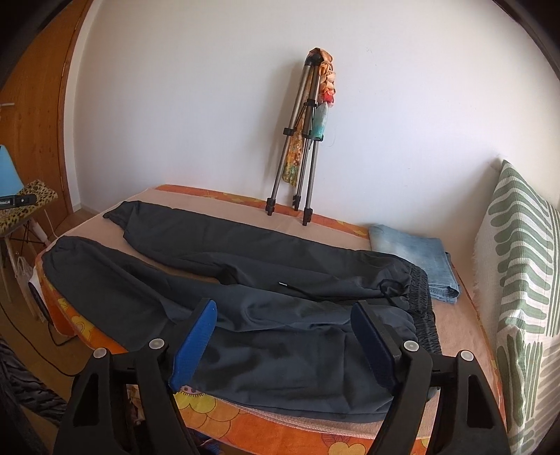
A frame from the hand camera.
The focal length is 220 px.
- distance from camera to the point at (219, 346)?
- Approximately 24.1 centimeters
- From where this photo was taken, how far away is the point at (234, 342)?
- Approximately 25.2 centimeters
- which one closer to camera, the point at (303, 287) or the point at (415, 175)?
- The point at (303, 287)
- Range to the point at (302, 262)?
- Approximately 43.3 centimeters
- Judge whether the point at (155, 138) lies more than 40 centimeters away from the camera.
- Yes
- Find the depth of the point at (422, 100).
- Approximately 41.9 centimeters
- Could you tell me how far apart the point at (303, 287) and the point at (155, 138) really are?
- Approximately 79.0 centimeters
- Please determine how far apart the point at (422, 100) and the point at (415, 175) are.
- Approximately 23.1 centimeters
